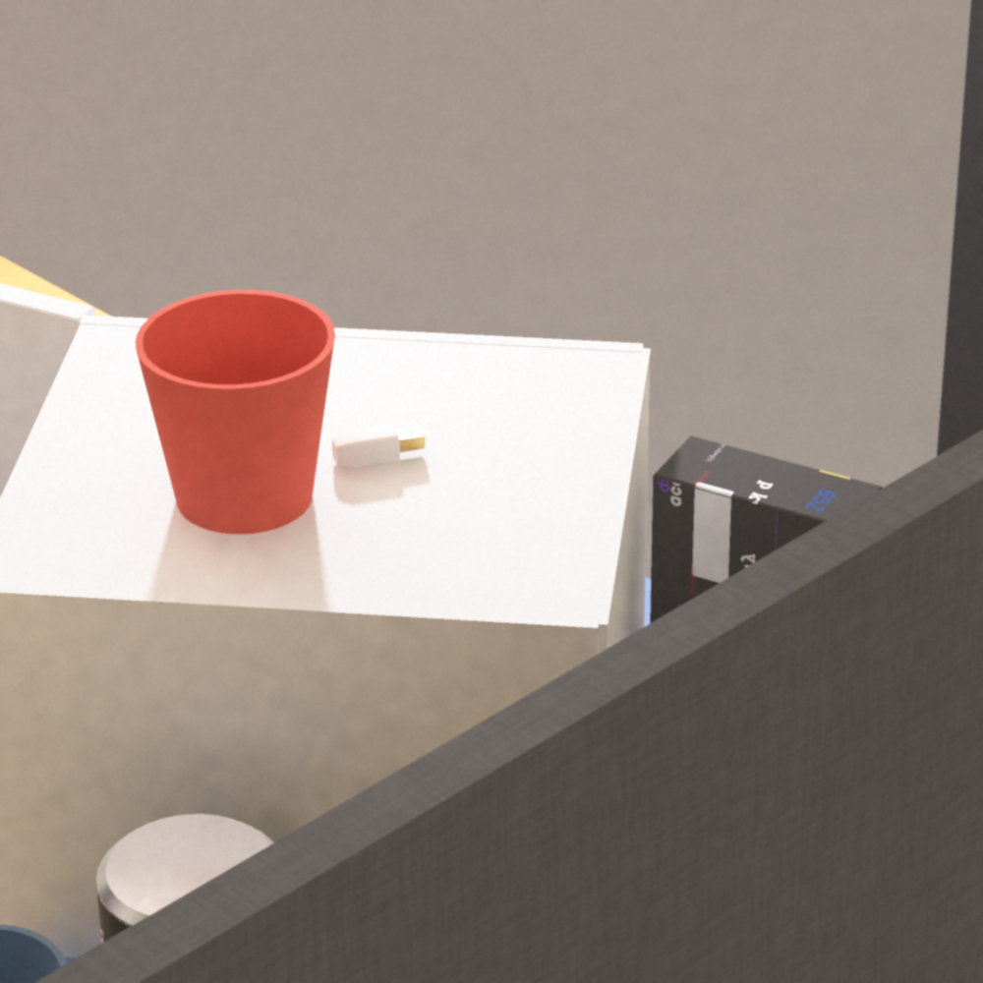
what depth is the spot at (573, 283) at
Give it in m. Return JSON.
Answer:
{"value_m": 3.75}
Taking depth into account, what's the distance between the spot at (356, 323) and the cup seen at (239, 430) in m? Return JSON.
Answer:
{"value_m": 2.39}
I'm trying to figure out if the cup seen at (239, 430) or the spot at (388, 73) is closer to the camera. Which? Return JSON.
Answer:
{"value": "cup seen at (239, 430)"}
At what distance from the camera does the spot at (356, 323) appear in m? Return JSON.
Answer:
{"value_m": 3.68}
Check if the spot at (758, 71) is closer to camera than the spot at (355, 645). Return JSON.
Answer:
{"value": false}
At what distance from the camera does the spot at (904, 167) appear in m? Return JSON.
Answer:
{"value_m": 4.00}
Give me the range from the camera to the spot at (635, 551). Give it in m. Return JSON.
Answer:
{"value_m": 1.43}
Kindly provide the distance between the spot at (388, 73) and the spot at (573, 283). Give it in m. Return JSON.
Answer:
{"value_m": 0.63}
